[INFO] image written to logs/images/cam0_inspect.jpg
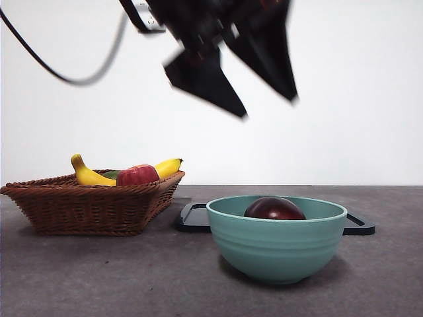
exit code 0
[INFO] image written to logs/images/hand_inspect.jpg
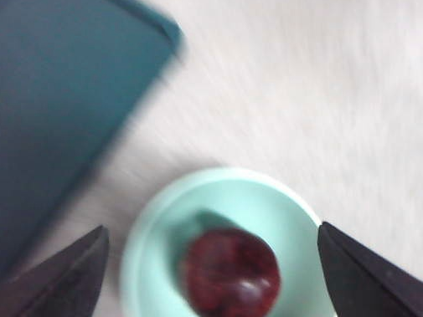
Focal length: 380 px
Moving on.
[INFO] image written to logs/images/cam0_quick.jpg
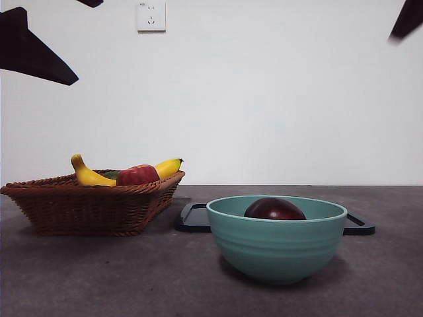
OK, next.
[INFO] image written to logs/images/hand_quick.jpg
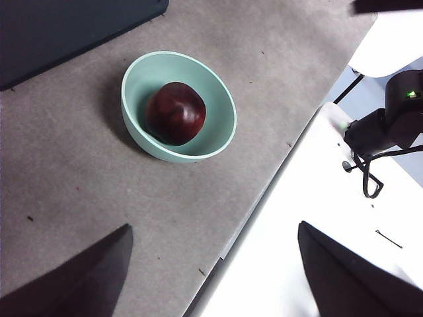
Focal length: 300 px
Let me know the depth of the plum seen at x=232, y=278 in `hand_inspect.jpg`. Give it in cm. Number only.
20.7

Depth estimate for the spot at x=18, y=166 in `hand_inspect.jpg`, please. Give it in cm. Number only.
26.6

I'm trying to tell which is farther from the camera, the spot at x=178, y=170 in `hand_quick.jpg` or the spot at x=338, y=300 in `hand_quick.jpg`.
spot at x=178, y=170 in `hand_quick.jpg`

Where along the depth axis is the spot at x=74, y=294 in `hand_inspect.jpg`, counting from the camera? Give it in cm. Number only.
10.0

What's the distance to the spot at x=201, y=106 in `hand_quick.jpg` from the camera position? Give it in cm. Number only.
30.5

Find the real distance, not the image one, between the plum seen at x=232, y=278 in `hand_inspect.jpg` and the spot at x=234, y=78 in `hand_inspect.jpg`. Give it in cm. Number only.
16.5

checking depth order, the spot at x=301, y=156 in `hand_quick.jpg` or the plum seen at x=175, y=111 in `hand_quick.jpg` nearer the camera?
plum seen at x=175, y=111 in `hand_quick.jpg`

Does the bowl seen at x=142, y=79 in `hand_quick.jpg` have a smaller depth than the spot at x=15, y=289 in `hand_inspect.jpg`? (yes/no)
no

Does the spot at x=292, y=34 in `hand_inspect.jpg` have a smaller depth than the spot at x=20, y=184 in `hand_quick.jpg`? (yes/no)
no

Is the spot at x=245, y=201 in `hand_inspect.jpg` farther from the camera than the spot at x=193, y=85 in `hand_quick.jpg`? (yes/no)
no

